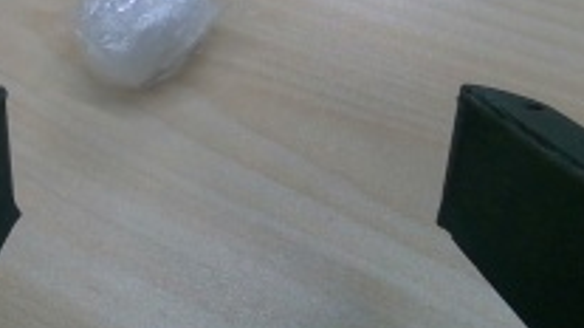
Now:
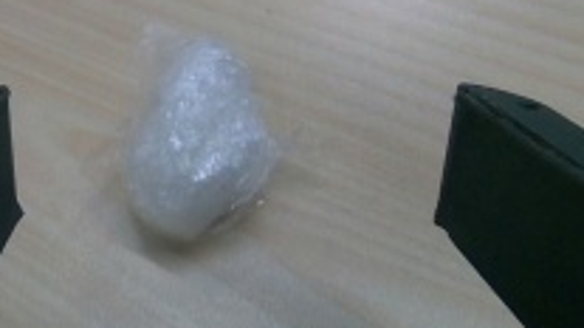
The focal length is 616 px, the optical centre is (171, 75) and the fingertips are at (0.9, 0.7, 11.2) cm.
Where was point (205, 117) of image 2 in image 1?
out of view
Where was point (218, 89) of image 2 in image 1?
out of view
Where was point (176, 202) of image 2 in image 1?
[119, 45]
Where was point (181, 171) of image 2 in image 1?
[124, 20]
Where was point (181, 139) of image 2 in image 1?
out of view
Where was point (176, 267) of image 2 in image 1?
[126, 114]
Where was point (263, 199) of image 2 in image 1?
[201, 51]
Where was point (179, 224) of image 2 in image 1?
[124, 70]
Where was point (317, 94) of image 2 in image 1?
out of view
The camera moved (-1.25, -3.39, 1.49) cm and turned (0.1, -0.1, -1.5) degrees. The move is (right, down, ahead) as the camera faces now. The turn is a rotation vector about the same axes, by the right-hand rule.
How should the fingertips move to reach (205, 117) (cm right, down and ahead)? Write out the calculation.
Same point in image 1: out of view, so can't triangulate
Depth by eye ≈ 14.0 cm
Right of the camera = (x − centre x) × depth / focal length = (205 − 171) × 14.0 / 616 = 0.8 cm
Down from the camera = (y − centre y) × depth / focal length = (117 − 75) × 14.0 / 616 = 1.0 cm
Offset = (right, down, depth) − fingertips = (0.8, 1.0, 14.0) − (0.9, 0.7, 11.2) = (-0.1, 0.3, 2.8) cm
Between the fingers? no
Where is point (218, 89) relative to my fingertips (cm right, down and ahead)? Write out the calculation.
Same point in image 1: out of view, so can't triangulate
Depth by eye ≈ 14.4 cm
Right of the camera = (x − centre x) × depth / focal length = (218 − 171) × 14.4 / 616 = 1.1 cm
Down from the camera = (y − centre y) × depth / focal length = (89 − 75) × 14.4 / 616 = 0.3 cm
Offset = (right, down, depth) − fingertips = (1.1, 0.3, 14.4) − (0.9, 0.7, 11.2) = (0.2, -0.4, 3.2) cm
Between the fingers? no
